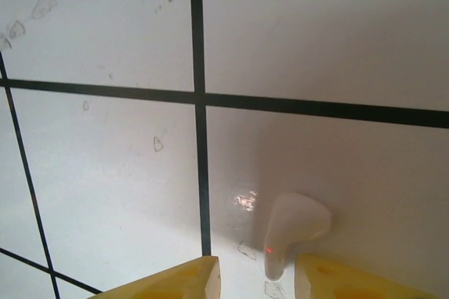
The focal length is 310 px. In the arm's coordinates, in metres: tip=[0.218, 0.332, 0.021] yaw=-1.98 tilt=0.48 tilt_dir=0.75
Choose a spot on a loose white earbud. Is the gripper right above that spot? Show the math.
Loose white earbud: pixel (297, 222)
Where the gripper would land: (269, 254)
Offset right in the image ≈ 0.009 m
Offset up in the image ≈ 0.014 m
Image right, in the arm's axes = (cos(yaw), sin(yaw)) = (cos(-1.98), sin(-1.98)) = (-0.398, -0.917)
Image up, in the arm's axes = (-sin(yaw), cos(yaw)) = (0.917, -0.398)
Move = offset right × image right + offset up × image up = 0.009 × (-0.398, -0.917) + 0.014 × (0.917, -0.398) = (0.009, -0.014) m
Target = tip + move = (0.218, 0.332) + (0.009, -0.014) = (0.227, 0.318) m
Length of the move = √(0.009² + (-0.014)²) = 0.017 m
Lined up (within 0.02 m)? 0.017 < 0.02, so yes
